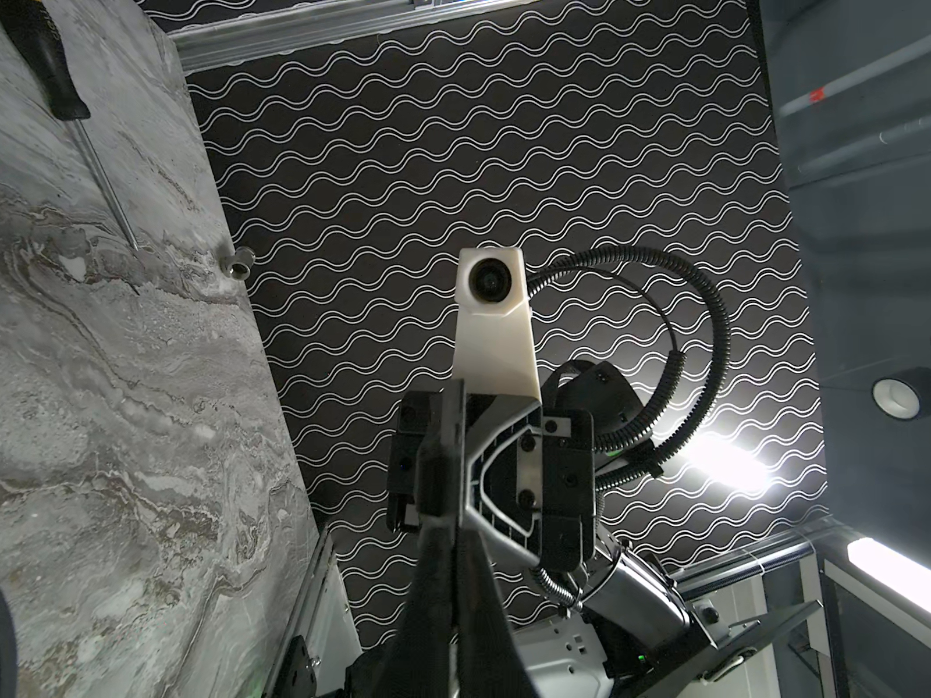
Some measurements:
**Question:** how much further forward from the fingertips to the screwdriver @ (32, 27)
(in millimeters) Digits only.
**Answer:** 275

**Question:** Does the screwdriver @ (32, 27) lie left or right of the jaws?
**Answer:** left

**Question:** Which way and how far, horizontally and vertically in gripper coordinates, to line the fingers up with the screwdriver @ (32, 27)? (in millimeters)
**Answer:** 302 left and 143 up

